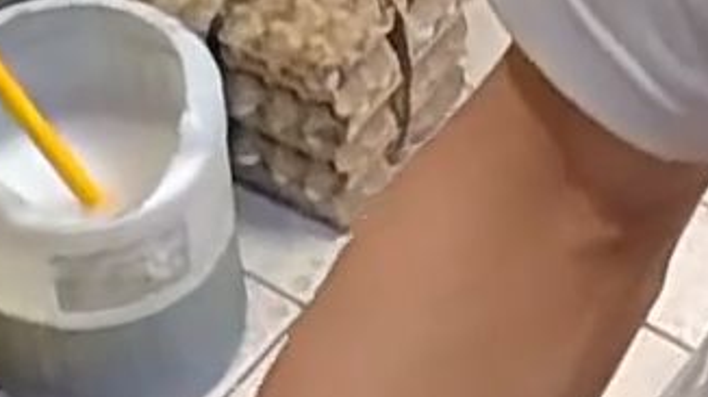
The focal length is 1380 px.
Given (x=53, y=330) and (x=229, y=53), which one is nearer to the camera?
(x=53, y=330)

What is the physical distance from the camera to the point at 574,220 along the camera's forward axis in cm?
36.8

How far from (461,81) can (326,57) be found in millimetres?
285

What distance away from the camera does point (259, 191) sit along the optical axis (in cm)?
153.6

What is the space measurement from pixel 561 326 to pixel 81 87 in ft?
3.439

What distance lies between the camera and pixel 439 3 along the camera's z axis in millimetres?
1514

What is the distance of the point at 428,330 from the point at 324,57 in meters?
1.052

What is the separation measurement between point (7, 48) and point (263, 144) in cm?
32.8

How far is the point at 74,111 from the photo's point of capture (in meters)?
1.386

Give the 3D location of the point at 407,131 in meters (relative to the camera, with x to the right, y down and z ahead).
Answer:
(0.061, -0.077, 1.571)

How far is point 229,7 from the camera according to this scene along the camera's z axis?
4.748 ft

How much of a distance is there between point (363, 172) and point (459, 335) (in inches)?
44.65

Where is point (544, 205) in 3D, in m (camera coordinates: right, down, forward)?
(0.051, 0.002, 0.366)

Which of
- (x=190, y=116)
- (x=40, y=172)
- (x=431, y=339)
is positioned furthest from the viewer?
(x=40, y=172)

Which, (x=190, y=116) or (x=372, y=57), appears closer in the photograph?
(x=190, y=116)

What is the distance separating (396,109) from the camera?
1523mm

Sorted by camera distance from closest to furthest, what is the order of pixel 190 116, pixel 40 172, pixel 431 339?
pixel 431 339 → pixel 190 116 → pixel 40 172

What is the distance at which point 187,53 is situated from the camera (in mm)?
1265

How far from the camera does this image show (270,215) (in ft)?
5.011

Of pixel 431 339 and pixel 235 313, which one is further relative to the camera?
pixel 235 313

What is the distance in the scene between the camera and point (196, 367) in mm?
1399

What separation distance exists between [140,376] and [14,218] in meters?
0.275

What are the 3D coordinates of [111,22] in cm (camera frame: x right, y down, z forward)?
(-22.5, -16.4, 130.5)
